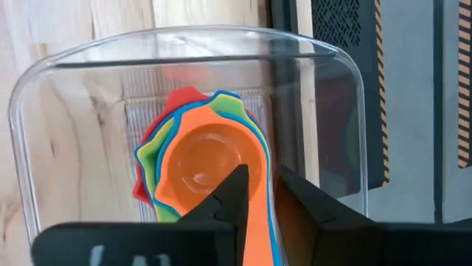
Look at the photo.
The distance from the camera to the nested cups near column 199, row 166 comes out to 14 cm.
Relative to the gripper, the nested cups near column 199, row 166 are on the left.
